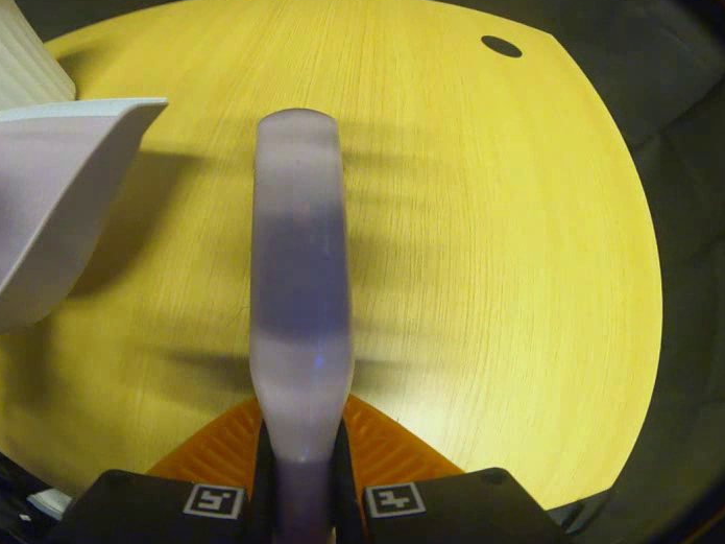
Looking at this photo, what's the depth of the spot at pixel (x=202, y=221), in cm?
~17.2 cm
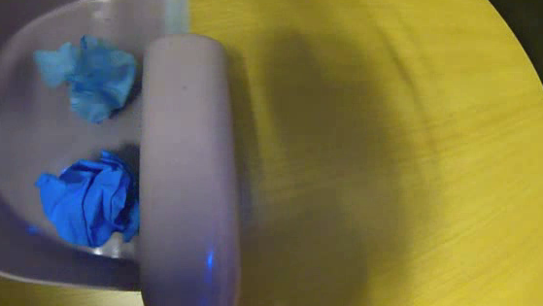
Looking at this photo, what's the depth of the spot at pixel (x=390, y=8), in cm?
~22.6 cm
